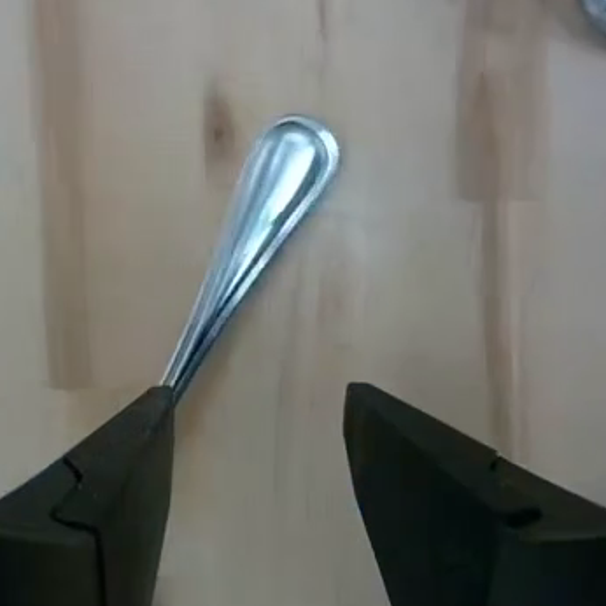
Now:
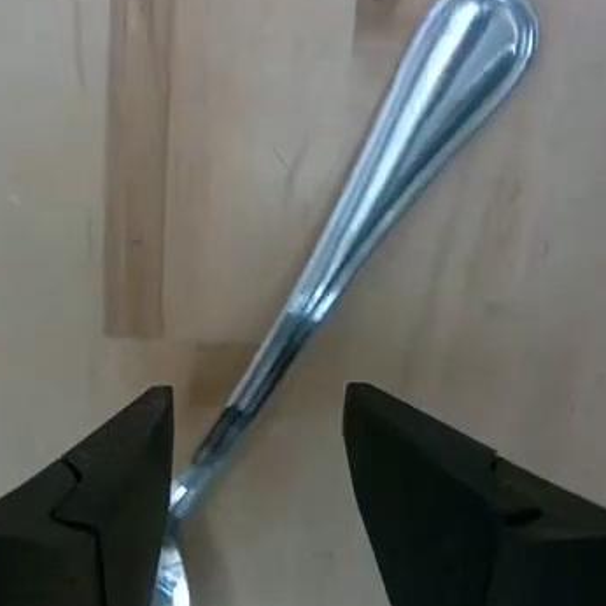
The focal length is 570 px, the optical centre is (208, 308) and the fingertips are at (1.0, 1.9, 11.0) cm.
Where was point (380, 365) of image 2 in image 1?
[259, 404]
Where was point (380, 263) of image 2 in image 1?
[242, 325]
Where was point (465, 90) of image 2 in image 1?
[291, 190]
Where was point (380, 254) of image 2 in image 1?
[241, 317]
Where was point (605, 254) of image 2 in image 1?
[426, 300]
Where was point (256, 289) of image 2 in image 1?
[156, 350]
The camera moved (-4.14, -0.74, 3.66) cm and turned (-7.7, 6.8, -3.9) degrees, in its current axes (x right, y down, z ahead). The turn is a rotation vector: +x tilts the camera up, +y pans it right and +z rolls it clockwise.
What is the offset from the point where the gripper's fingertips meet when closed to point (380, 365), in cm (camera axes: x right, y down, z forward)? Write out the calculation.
Same point in image 1: (259, 404)
Lens distortion: small
Without the rotation = (259, 404) rotated by (7.7, -6.8, 3.9) degrees = (187, 327)
Shift in x = 187 − 380 = -193 px
Pixels from centre = 187 − 208 = -21 px
Depth = (focal length × move right − pixels from centre × move ahead) / shift = (570 × (-4.14) − (-21) × 3.66) / (-193) = (-2359.8 − (-76.86)) / (-193) = -2282.94 / (-193) = 11.8 cm
Right of the camera = (x − centre x) × depth / focal length = (380 − 208) × 11.8 / 570 = 3.6 cm
Down from the camera = (y − centre y) × depth / focal length = (365 − 308) × 11.8 / 570 = 1.2 cm
From the fingertips = (right, down, depth) − fingertips = (3.6, 1.2, 11.8) − (1.0, 1.9, 11.0) = (2.6, -0.7, 0.8) cm
Between the fingers? maybe
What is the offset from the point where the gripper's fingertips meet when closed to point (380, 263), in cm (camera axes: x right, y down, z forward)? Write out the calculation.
Same point in image 1: (242, 325)
Lens distortion: small
Without the rotation = (242, 325) rotated by (7.7, -6.8, 3.9) degrees = (176, 248)
Shift in x = 176 − 380 = -204 px
Pixels from centre = 176 − 208 = -32 px
Depth = (focal length × move right − pixels from centre × move ahead) / shift = (570 × (-4.14) − (-32) × 3.66) / (-204) = (-2359.8 − (-117.12)) / (-204) = -2242.68 / (-204) = 11.0 cm
Right of the camera = (x − centre x) × depth / focal length = (380 − 208) × 11.0 / 570 = 3.3 cm
Down from the camera = (y − centre y) × depth / focal length = (263 − 308) × 11.0 / 570 = -0.9 cm
From the fingertips = (right, down, depth) − fingertips = (3.3, -0.9, 11.0) − (1.0, 1.9, 11.0) = (2.3, -2.8, 0.0) cm
Between the fingers? no
